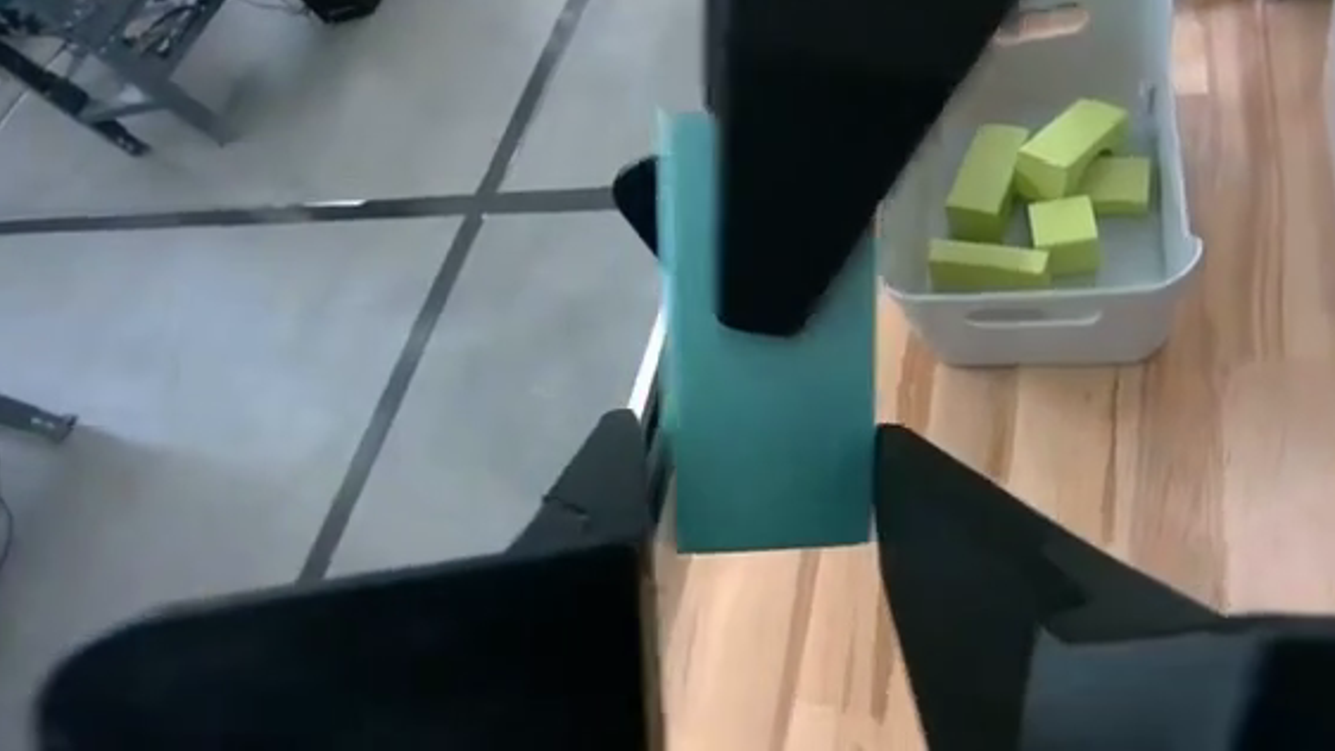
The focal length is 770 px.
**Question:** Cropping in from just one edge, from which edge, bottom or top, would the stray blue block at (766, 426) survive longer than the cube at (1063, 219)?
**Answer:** top

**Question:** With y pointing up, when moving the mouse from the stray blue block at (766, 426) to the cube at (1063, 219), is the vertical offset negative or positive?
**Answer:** positive

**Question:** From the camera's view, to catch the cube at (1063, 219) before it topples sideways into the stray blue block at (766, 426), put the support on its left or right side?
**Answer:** left

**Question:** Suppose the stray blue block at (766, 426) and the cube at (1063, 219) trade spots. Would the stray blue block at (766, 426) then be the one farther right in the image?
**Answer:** yes

